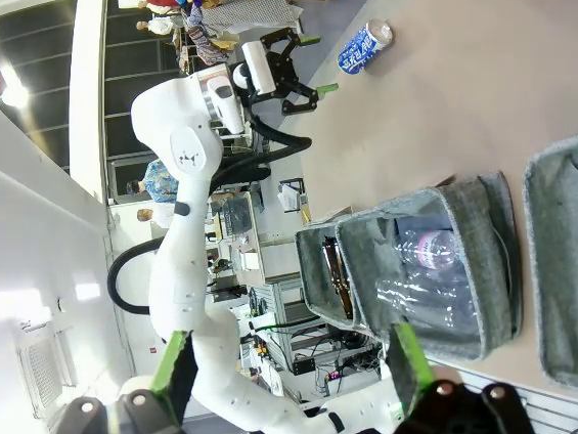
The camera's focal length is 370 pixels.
**Check whether the distance from the camera to the surface at <84, 350> exceeds 200 in. (yes/no)**
No.

**Which is further off, the surface at <121, 343> or the surface at <337, 110>?**
Looks like the surface at <121, 343>.

**Quick one: how much further out is the surface at <306, 324> than the surface at <575, 276>? Answer in inches.**
Roughly 87.9 in.

**whats closer to the camera the surface at <262, 402> or the surface at <533, 35>**
The surface at <533, 35>, I think.

**Estimate how far the surface at <533, 35> lies from the surface at <306, 324> in the physical scene. Answer in inches.**
Estimated: 95.6 in.

**How far is the surface at <121, 343> located from the surface at <337, 110>? Answer in inches.**
Around 228.4 in, point to point.

